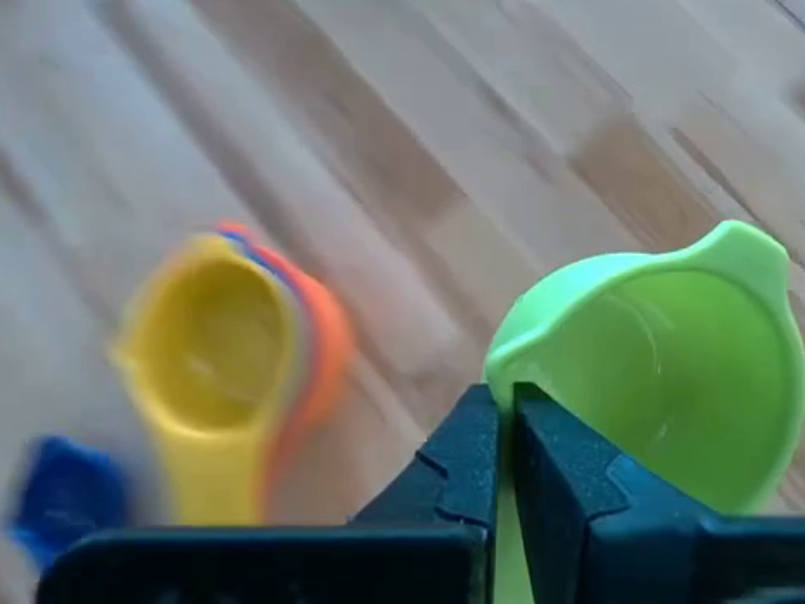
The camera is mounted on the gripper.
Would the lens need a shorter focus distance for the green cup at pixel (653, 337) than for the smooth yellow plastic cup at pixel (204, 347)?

Yes.

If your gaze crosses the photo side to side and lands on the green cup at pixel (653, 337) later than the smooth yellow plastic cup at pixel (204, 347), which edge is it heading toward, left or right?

Right.

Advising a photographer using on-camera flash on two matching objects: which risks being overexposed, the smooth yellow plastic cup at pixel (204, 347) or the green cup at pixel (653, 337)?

The green cup.

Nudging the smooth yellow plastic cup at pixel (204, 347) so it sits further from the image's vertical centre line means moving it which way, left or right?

Left.

